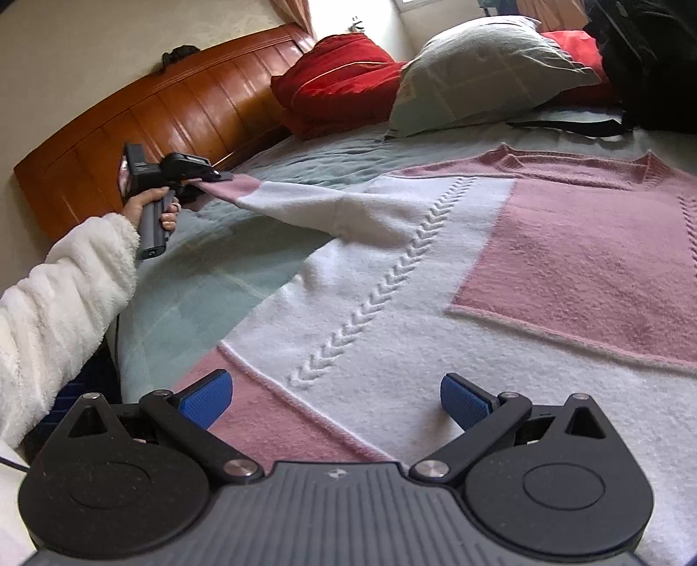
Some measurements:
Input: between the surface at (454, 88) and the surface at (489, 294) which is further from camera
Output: surface at (454, 88)
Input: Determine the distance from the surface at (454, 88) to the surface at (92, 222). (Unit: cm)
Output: 63.2
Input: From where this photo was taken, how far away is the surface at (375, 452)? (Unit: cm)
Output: 14.1
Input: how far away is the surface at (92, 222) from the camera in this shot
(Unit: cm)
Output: 31.7
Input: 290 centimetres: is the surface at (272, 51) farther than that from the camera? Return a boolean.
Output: False
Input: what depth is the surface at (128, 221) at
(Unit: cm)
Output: 35.2
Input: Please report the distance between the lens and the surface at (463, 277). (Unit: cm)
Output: 20.7
